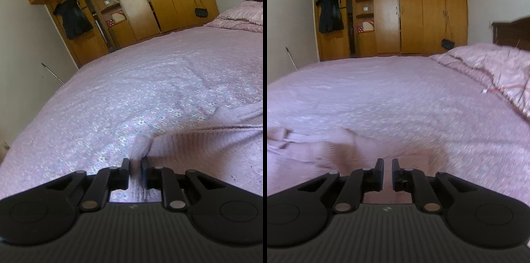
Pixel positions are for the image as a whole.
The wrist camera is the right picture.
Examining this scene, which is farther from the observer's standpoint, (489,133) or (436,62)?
(436,62)

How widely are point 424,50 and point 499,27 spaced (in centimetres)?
140.0

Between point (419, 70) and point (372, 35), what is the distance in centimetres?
211.0

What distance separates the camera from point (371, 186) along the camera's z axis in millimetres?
91

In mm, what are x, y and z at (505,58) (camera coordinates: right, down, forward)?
(691, -446, 691)

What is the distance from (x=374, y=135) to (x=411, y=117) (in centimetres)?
11.5

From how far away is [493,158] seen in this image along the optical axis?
261 mm

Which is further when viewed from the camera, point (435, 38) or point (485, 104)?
point (435, 38)

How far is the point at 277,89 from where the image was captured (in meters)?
0.621

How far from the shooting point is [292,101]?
0.472 m

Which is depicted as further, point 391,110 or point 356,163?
point 391,110

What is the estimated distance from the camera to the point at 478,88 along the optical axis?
0.585m

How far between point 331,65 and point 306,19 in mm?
2426

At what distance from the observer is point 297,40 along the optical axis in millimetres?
1942

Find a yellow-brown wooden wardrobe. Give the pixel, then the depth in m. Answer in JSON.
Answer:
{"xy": [408, 26], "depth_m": 2.095}

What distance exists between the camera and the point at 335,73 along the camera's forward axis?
2.519ft

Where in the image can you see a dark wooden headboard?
(524, 30)

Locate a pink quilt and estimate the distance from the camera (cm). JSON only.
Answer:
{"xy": [510, 68], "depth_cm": 59.2}

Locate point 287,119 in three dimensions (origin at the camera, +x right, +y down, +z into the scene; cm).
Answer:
(-33.3, -3.4, 36.5)

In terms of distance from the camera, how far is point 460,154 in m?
0.274
